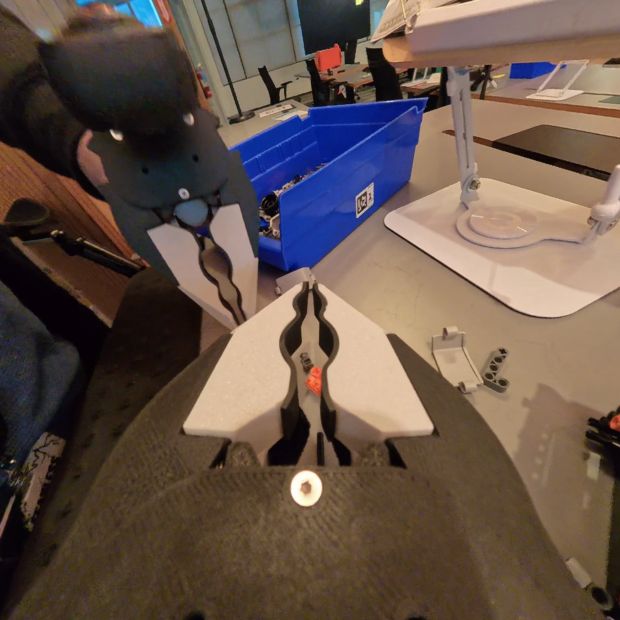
what is distance of the spot at <485, 136> to the camera
Report lengths in cm. Answer in JSON.
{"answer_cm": 47.2}
Need the farther of the spot at <202, 165> and the spot at <584, 237> from the camera. Answer in JSON.
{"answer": "spot at <584, 237>"}
which one is more distant the spot at <12, 194> or the spot at <588, 160>
Answer in JSON.
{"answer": "spot at <12, 194>"}
